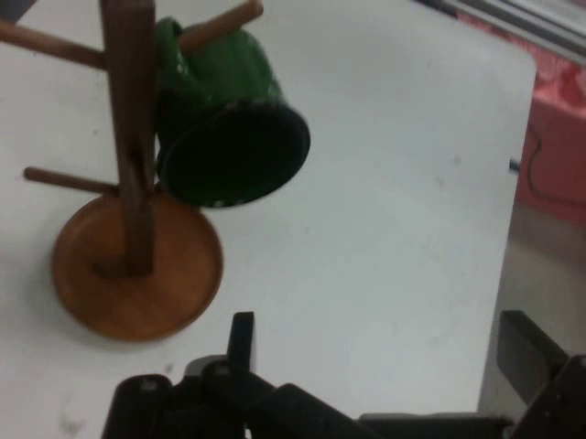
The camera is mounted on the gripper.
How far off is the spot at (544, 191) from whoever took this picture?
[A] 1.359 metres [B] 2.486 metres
[A]

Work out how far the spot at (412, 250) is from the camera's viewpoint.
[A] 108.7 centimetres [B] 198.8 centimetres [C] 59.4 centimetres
[C]

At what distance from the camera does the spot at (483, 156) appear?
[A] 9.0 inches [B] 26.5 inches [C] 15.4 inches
[B]

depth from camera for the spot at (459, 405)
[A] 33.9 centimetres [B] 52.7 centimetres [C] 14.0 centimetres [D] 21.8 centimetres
[B]

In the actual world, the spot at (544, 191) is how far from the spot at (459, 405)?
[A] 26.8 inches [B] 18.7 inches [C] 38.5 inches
[C]

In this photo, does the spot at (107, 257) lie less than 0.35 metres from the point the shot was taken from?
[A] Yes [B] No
[B]

